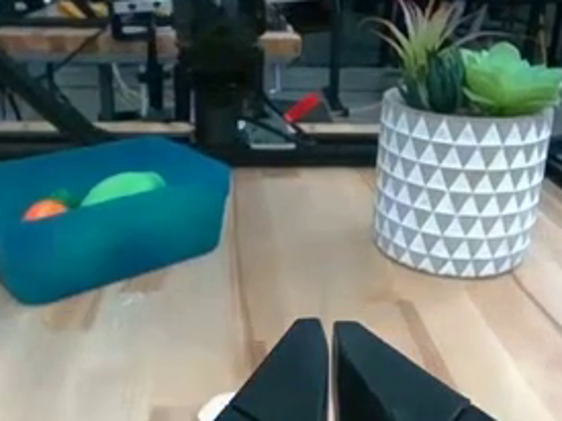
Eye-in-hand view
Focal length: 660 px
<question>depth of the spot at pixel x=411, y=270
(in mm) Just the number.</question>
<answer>519</answer>
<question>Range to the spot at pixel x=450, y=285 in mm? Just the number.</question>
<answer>499</answer>
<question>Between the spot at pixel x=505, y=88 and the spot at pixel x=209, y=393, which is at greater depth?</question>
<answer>spot at pixel x=505, y=88</answer>
